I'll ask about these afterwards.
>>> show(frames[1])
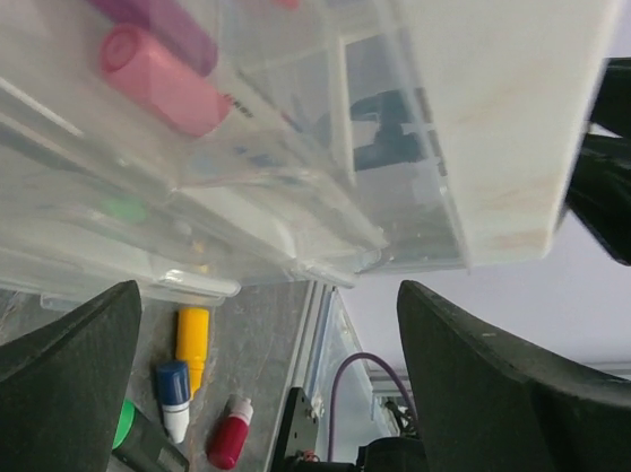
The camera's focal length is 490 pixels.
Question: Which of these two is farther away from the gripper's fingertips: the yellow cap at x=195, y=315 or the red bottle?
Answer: the red bottle

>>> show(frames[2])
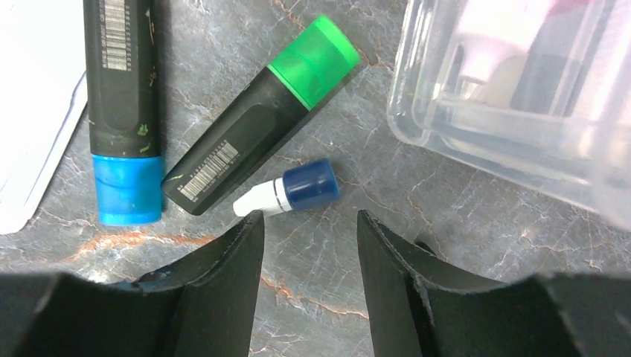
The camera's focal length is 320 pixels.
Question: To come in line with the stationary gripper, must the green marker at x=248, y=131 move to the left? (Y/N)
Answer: N

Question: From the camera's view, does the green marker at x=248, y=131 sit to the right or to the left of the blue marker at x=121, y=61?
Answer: right

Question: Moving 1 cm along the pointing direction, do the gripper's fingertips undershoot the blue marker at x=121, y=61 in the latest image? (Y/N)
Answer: Y

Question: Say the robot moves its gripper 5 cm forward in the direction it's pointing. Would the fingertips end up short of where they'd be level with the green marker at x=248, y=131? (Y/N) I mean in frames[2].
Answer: N

